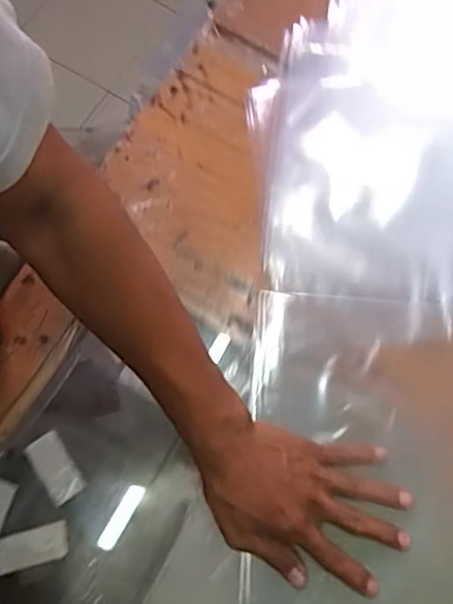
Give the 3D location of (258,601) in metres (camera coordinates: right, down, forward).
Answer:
(0.027, 0.237, 0.534)

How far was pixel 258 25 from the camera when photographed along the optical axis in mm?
623

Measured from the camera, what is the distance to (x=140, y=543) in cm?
54.8

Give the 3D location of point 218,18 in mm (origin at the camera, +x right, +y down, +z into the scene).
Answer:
(-9, -309, 631)

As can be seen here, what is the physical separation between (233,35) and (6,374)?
0.407 metres

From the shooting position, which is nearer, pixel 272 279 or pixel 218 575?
pixel 218 575

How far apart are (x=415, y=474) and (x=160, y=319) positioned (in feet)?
0.913

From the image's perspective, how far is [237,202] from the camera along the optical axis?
2.011 feet

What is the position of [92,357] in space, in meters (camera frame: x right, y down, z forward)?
(-0.122, 0.048, 0.582)

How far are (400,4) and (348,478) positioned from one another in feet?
1.594

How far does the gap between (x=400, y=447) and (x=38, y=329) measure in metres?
0.343

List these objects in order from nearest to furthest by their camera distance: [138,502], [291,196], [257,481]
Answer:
[257,481] → [138,502] → [291,196]

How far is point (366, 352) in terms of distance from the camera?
22.89 inches

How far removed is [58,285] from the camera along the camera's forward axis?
455 mm

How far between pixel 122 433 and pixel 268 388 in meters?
0.136

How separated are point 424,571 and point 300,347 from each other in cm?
21.2

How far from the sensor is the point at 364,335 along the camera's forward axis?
58.3cm

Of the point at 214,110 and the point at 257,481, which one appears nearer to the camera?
the point at 257,481

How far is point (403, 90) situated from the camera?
60.9 centimetres

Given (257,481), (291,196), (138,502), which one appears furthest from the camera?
(291,196)

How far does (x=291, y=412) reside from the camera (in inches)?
22.39

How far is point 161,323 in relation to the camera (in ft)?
1.492
